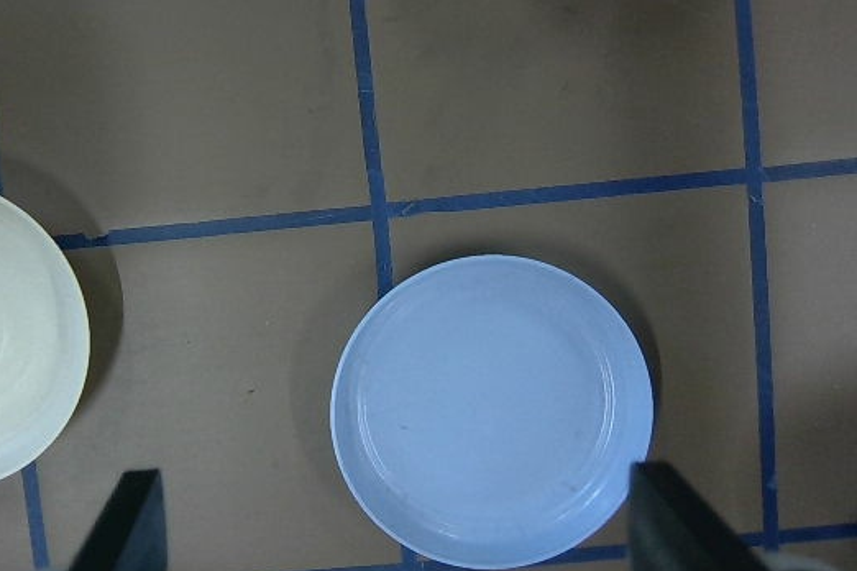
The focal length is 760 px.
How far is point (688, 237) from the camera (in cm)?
48.5
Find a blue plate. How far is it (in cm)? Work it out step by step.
Position in the image: (490, 409)
Edges: (420, 553), (562, 269)
Size in pixels = √((562 - 420)² + (553 - 269)²) = 318 px
True size ≈ 20.3 cm
Depth = focal length · true size / size in pixels = 760 · 20.3 / 318 = 48.5 cm
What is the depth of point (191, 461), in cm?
50.1
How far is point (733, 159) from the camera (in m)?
0.481
